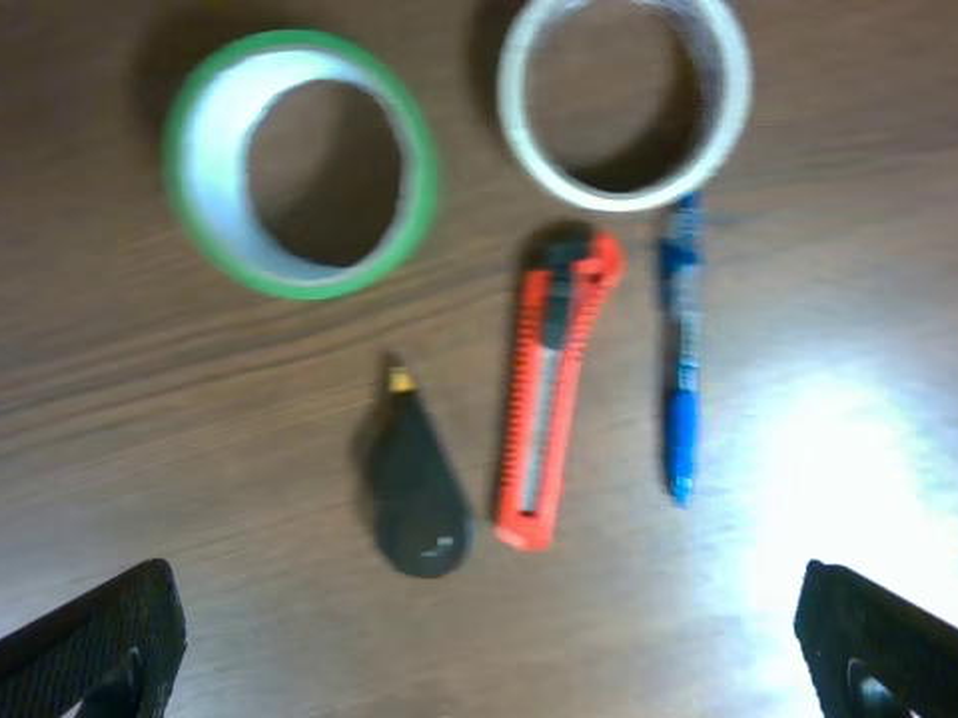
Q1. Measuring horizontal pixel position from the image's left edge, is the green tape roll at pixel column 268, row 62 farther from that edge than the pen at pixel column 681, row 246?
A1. No

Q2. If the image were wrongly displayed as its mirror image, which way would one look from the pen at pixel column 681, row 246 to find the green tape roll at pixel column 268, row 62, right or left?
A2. Right

